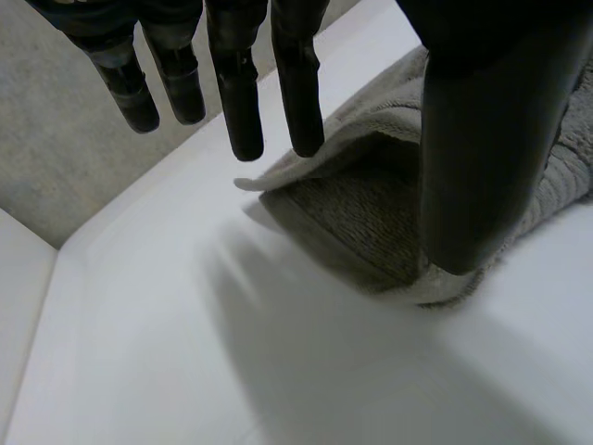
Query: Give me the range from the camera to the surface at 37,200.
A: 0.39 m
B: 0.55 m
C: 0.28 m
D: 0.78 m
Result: B
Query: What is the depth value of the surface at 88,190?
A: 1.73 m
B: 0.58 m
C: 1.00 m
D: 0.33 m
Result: B
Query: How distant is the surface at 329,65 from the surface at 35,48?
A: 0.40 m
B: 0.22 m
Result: A
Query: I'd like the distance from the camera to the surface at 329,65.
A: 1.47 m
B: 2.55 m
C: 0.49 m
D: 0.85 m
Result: C
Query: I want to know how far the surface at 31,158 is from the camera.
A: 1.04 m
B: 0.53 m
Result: B
